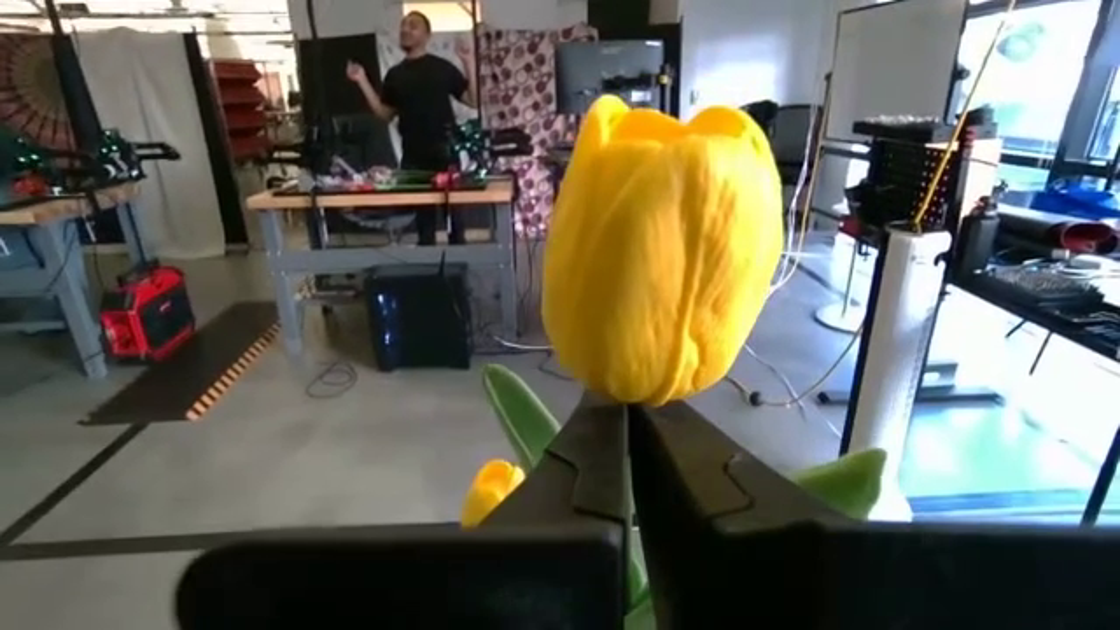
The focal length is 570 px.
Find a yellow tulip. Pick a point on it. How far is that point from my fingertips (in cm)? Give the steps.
Where the fingertips would meet: at (613, 406), depth ≈ 10.9 cm
Yellow tulip: at (662, 245), depth ≈ 8.5 cm
Forward = object depth − fingertip depth = 8.5 − 10.9 = -2.4 cm
Right of the fingertips ≈ 0.5 cm
Down from the fingertips ≈ -2.8 cm
Total distance = √(forward² + right² + down²) = √((-2.4)² + 0.5² + (-2.8)²) = 3.7 cm
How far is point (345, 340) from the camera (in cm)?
308.8
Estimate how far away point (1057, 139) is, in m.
2.728
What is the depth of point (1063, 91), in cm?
269.6
